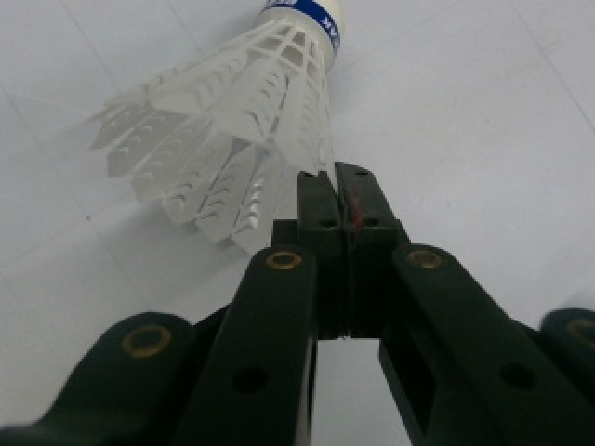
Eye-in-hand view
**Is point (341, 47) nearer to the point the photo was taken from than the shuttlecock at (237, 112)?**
no

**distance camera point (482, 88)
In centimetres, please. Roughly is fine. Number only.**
15

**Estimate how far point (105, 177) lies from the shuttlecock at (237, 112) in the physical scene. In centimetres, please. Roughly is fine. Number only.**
5

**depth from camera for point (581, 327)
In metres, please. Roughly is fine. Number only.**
0.06

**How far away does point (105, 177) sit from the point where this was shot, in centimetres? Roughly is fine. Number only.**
13

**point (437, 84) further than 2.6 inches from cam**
yes

